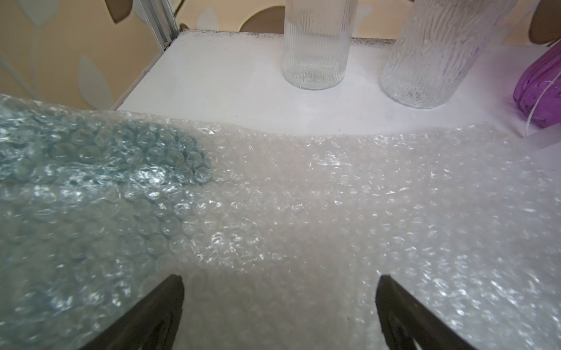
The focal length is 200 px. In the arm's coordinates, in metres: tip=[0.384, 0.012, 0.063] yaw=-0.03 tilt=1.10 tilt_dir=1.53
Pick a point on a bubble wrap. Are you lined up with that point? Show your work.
Bubble wrap: pixel (306, 215)
Where the gripper would land if lowered straight down: (279, 296)
Gap right in the picture ≈ 0.023 m
Gap up in the picture ≈ 0.054 m
Picture right, in the arm's axes = (cos(yaw), sin(yaw)) = (cos(-0.03), sin(-0.03)) = (1.000, -0.030)
Picture up, in the arm's axes = (-sin(yaw), cos(yaw)) = (0.030, 1.000)
Move = gap right × picture right + gap up × picture up = 0.023 × (1.000, -0.030) + 0.054 × (0.030, 1.000) = (0.025, 0.053) m
Goal = tip + move = (0.384, 0.012) + (0.025, 0.053) = (0.409, 0.065) m
Length of the move = √(0.025² + 0.053²) = 0.059 m
Lined up (within 0.02 m)? 0.059 ≥ 0.02, so no
